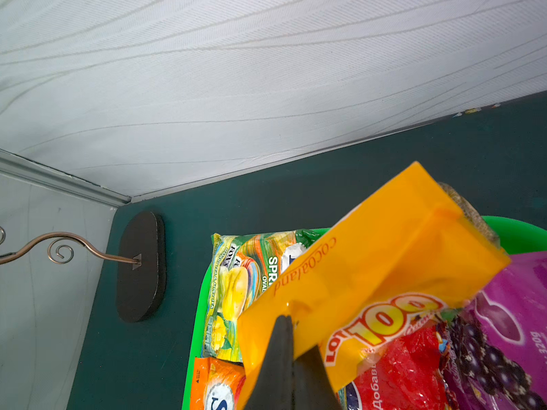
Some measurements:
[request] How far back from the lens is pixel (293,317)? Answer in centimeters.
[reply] Maybe 8.7 centimeters.
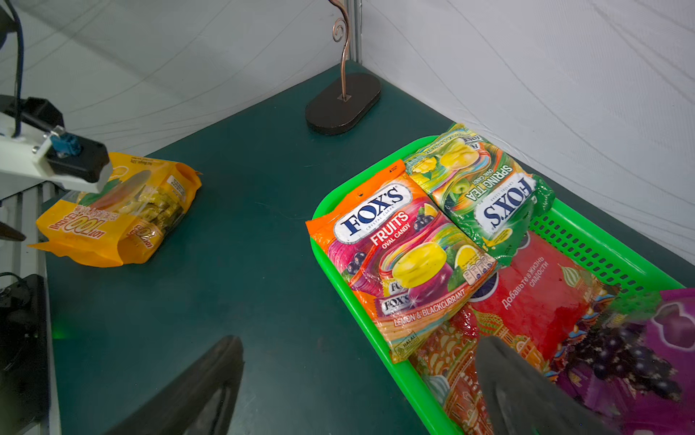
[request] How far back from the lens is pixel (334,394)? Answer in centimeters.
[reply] Maybe 27.9 centimeters.
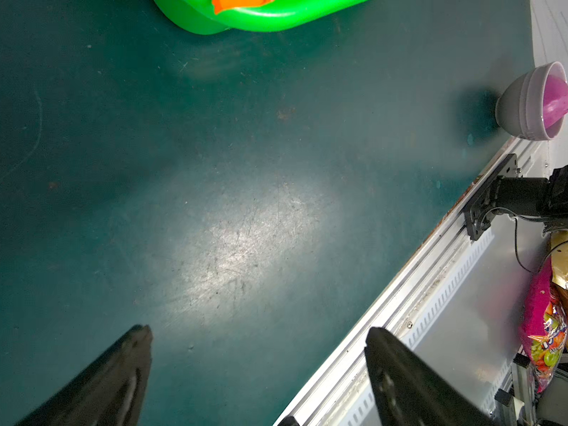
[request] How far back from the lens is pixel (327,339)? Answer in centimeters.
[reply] Maybe 29.3 centimeters.
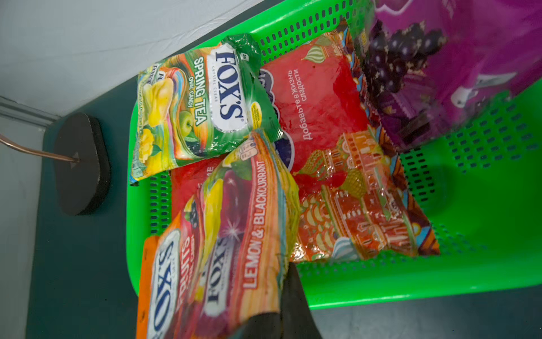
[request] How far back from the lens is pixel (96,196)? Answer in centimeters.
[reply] Maybe 36.3 centimeters.
